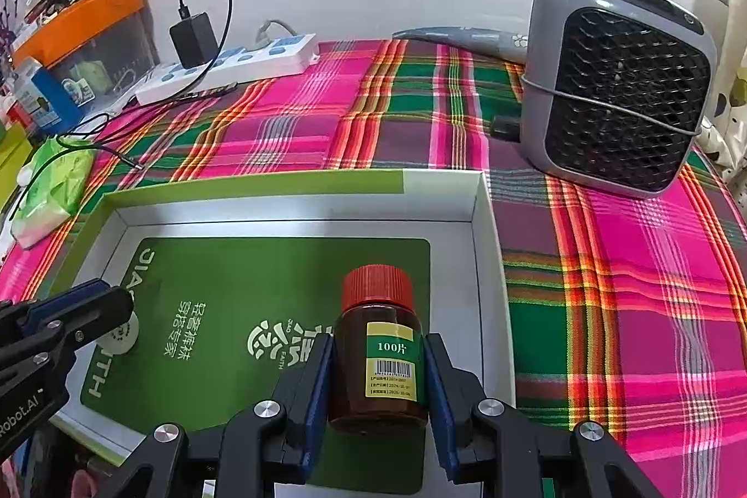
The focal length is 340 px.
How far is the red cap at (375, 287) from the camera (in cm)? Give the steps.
Physical size ≈ 2.5 cm
Edge pixels: (342, 288), (411, 287)
Apparent size = √((411 - 342)² + (288 - 287)²) = 69 px
Depth = focal length · physical size / apparent size = 340 · 2.5 / 69 = 12.3 cm
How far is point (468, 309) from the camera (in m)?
0.144
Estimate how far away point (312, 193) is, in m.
0.164
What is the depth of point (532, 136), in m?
0.174
